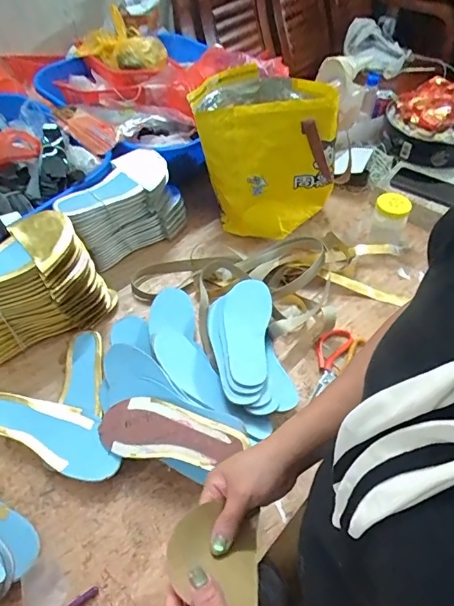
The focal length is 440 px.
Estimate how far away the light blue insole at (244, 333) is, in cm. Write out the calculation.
Opposite edges: (248, 280), (247, 386)
Actual size ≈ 19.0 cm
Apparent size = √((248 − 247)² + (386 − 280)²) = 106 px
Distance from the camera = focal length × actual size / apparent size = 440 × 19.0 / 106 = 78.9 cm
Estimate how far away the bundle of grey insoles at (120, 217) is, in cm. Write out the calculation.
Opposite edges: (75, 230), (167, 164)
Actual size ≈ 24.9 cm
Apparent size = √((167 − 75)² + (230 − 164)²) = 113 px
Distance from the camera = focal length × actual size / apparent size = 440 × 24.9 / 113 = 97.0 cm
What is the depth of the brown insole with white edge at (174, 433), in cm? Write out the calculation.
Opposite edges: (101, 422), (249, 445)
Actual size ≈ 21.9 cm
Apparent size = √((249 − 101)² + (445 − 422)²) = 150 px
Distance from the camera = focal length × actual size / apparent size = 440 × 21.9 / 150 = 64.2 cm
